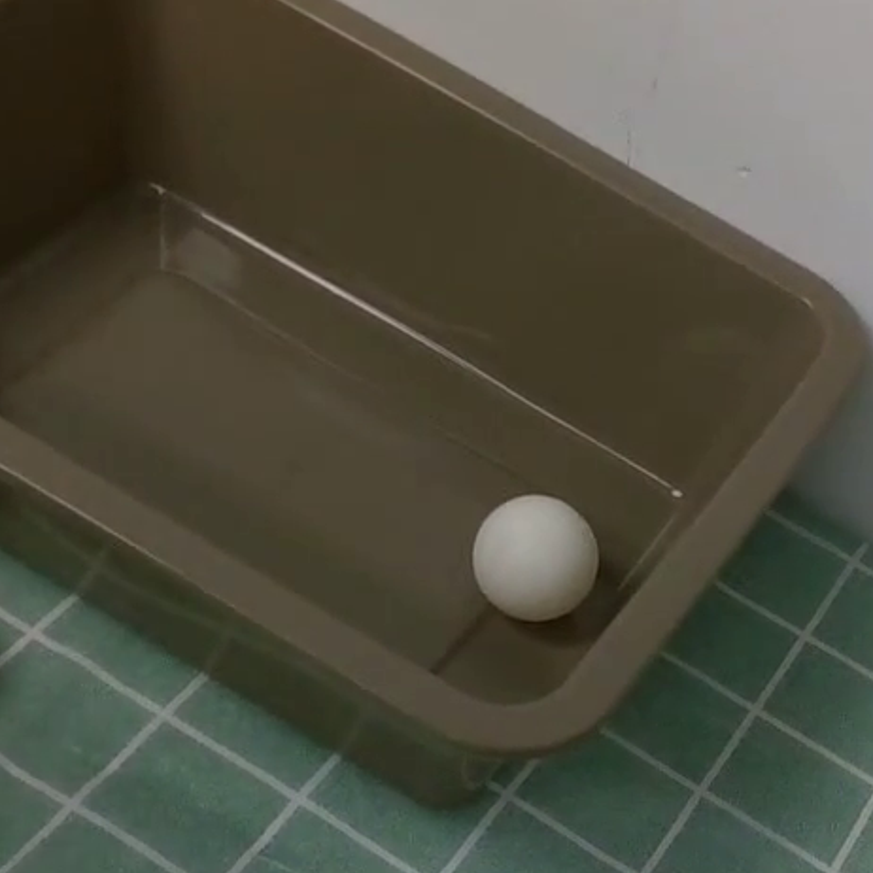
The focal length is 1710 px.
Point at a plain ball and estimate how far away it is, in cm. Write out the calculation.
Location: (533, 548)
Opposite edges: (473, 558), (598, 558)
Span in the image = 598 - 473 = 125 px
Real span ≈ 3.9 cm
Distance from the camera = focal length · real span / span in the image = 1710 · 3.9 / 125 = 53.4 cm
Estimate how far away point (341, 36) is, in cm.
57.1
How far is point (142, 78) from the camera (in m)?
0.605
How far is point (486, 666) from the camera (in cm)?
54.4
